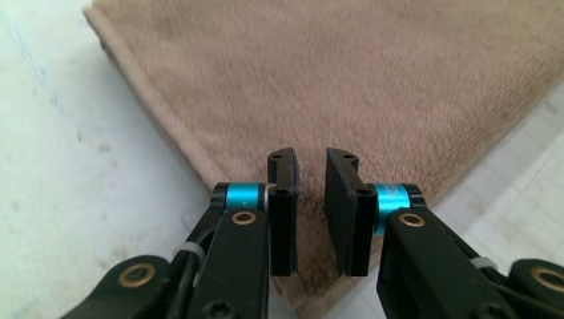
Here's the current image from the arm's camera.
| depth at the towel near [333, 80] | 14cm |
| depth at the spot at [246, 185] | 9cm |
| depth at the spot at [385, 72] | 15cm |
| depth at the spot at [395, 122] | 12cm |
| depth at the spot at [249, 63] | 15cm |
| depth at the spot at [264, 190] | 8cm |
